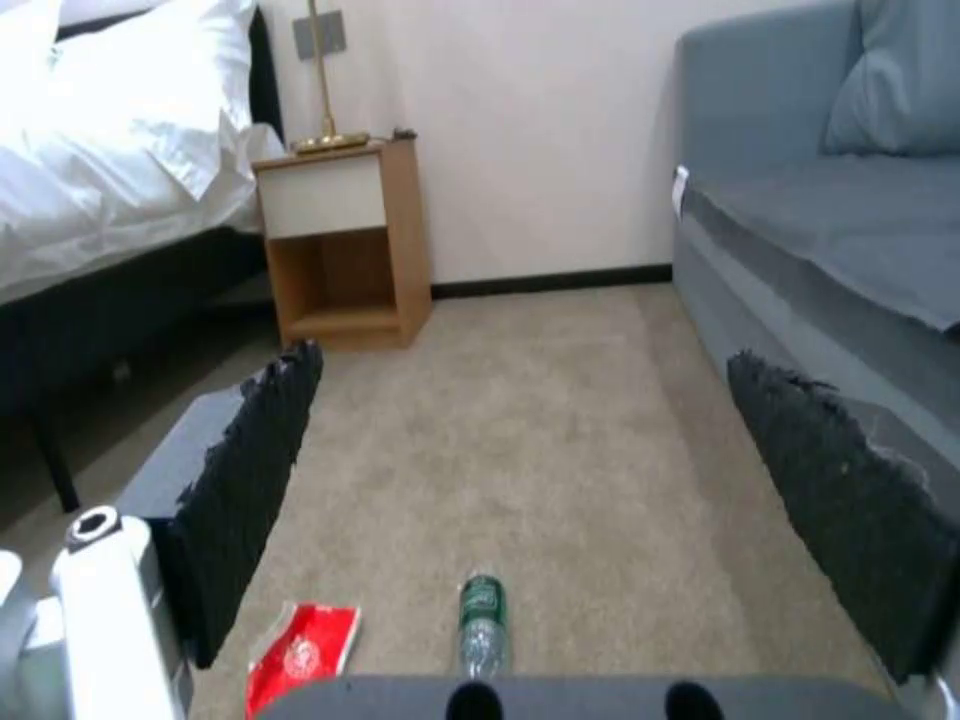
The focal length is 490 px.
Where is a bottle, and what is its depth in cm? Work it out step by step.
Position in the image: (485, 648)
Edge pixels: (459, 626), (506, 626)
Apparent size = 506 - 459 = 47 px
True size ~ 5.3 cm
Distance = focal length * true size / apparent size = 490 * 5.3 / 47 = 55.3 cm
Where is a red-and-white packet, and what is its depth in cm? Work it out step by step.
Position in the image: (305, 648)
Edge pixels: (256, 659), (343, 667)
Apparent size = sqrt((343 - 256)**2 + (667 - 659)**2) = 87 px
True size ~ 9.6 cm
Distance = focal length * true size / apparent size = 490 * 9.6 / 87 = 54.1 cm
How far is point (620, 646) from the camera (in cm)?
57.3
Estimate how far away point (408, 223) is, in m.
1.50
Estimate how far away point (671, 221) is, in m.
1.58
